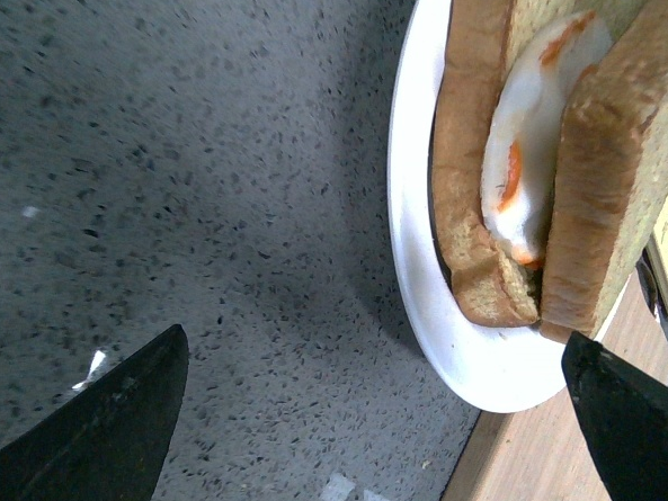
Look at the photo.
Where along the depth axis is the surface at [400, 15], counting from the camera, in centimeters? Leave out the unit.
15.6

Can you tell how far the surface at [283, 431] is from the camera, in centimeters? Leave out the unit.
14.2

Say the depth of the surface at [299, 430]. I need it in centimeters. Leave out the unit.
14.6

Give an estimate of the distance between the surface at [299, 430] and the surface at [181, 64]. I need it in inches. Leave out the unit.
4.5

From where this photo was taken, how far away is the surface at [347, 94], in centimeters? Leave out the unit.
14.5

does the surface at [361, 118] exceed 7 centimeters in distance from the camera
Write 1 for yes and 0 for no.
1

